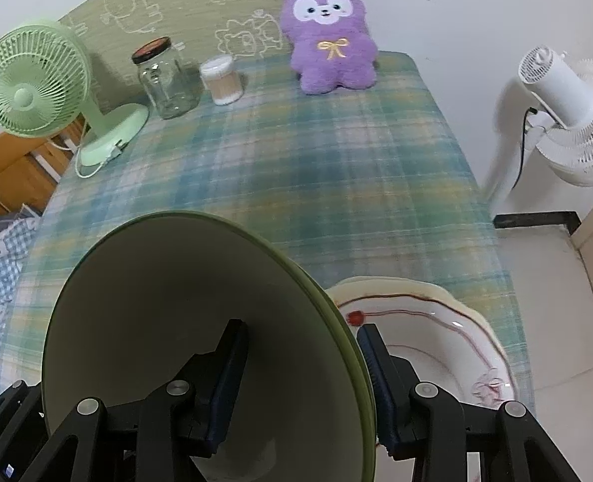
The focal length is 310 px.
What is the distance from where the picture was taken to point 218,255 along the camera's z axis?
0.302 ft

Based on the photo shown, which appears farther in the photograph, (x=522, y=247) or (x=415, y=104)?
(x=522, y=247)

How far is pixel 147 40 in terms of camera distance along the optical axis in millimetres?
461

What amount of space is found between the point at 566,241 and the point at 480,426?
54.78 inches

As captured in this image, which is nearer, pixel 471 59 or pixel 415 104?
pixel 415 104

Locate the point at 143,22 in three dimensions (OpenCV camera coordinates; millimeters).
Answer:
(-295, -424, 426)

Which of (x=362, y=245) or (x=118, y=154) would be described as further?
(x=118, y=154)

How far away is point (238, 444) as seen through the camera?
0.378 feet

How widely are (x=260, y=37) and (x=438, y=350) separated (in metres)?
0.57

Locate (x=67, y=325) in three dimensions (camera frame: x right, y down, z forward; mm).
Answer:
(-92, 33, 95)

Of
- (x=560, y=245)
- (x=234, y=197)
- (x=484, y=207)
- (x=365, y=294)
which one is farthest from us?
(x=560, y=245)

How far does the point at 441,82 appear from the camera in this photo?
0.54 metres

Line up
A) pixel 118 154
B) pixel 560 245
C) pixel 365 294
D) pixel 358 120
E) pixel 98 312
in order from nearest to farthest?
pixel 98 312 → pixel 365 294 → pixel 358 120 → pixel 118 154 → pixel 560 245

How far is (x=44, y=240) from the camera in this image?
0.40 m

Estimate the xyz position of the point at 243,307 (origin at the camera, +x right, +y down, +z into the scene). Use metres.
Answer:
(-0.019, 0.023, 0.106)

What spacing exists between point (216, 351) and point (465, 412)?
0.260 ft

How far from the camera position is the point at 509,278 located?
23.9 cm

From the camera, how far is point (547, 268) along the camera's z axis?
0.90 metres

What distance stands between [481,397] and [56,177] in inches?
43.84

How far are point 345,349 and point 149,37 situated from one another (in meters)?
0.65

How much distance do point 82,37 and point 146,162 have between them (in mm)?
370

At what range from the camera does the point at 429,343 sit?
19.3 cm

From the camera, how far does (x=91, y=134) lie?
0.51m
